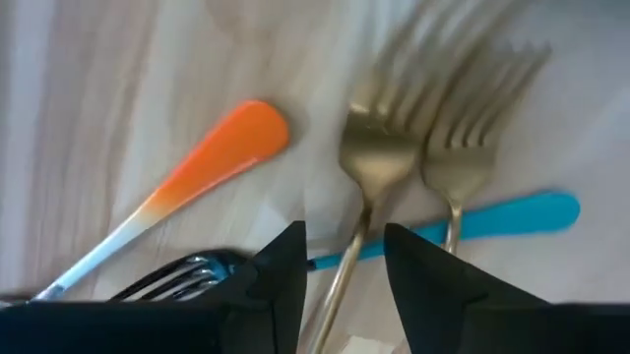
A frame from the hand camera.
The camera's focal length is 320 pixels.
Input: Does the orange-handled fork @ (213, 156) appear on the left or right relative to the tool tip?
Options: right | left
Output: left
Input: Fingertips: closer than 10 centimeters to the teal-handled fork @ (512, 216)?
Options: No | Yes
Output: Yes
